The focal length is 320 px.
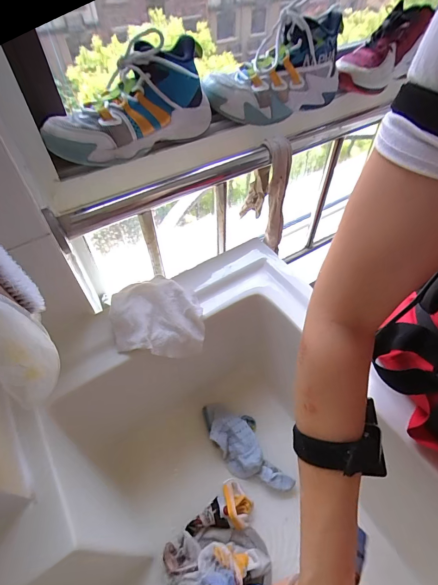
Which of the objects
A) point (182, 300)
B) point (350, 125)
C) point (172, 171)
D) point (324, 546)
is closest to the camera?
point (324, 546)

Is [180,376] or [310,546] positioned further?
[180,376]

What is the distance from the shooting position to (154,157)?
48.3 centimetres

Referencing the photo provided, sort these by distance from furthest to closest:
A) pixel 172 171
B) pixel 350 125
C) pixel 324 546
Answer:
pixel 350 125 → pixel 172 171 → pixel 324 546

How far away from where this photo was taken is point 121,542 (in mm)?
369

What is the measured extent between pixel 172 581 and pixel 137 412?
22.2cm

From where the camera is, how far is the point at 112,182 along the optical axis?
47.2 centimetres

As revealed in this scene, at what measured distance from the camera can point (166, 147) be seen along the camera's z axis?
1.627 ft

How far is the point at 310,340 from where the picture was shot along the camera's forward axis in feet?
0.873

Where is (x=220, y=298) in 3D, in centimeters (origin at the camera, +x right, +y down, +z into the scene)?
(0.2, 0.9, 47.9)

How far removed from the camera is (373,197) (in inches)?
8.73

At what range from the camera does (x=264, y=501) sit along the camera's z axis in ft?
1.545

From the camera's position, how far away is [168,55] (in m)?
0.417

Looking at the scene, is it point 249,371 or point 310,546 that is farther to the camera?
point 249,371

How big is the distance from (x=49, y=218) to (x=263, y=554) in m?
0.512

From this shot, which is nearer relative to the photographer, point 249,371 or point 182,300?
point 182,300

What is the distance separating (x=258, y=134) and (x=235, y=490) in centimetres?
55.2

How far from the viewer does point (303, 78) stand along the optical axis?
50.8 cm

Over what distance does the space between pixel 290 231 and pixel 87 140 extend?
656 millimetres

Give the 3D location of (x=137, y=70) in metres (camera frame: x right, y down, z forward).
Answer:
(-0.107, -0.289, 0.421)

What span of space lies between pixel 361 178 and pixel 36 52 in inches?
16.15

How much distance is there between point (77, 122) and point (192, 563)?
57.0 cm

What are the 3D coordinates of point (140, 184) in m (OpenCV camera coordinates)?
(-0.122, -0.167, 0.501)
